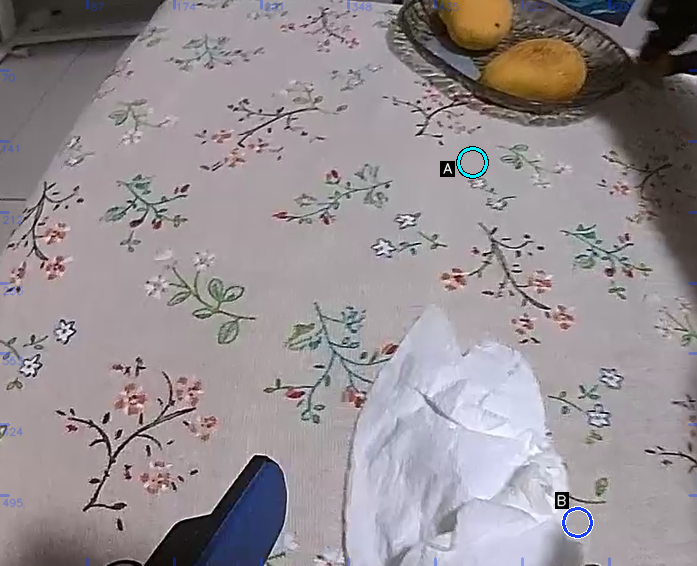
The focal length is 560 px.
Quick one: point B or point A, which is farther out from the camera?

point A

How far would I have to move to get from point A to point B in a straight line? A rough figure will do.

166 millimeters

